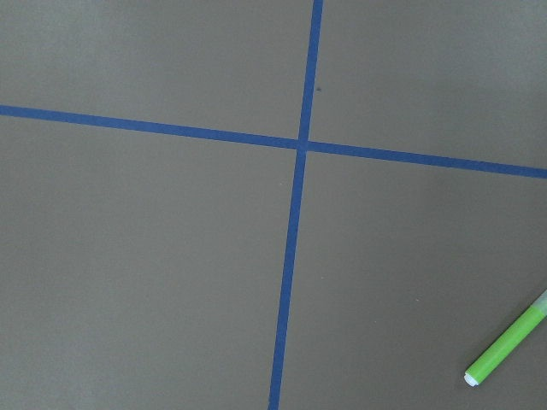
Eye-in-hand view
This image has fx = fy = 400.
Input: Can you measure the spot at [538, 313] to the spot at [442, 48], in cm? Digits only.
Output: 28.1
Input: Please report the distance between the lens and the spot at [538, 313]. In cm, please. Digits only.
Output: 38.3
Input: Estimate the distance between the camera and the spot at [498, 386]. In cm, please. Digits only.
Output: 39.1
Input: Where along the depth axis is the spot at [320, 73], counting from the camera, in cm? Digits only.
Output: 40.5
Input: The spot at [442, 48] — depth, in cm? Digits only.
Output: 40.7
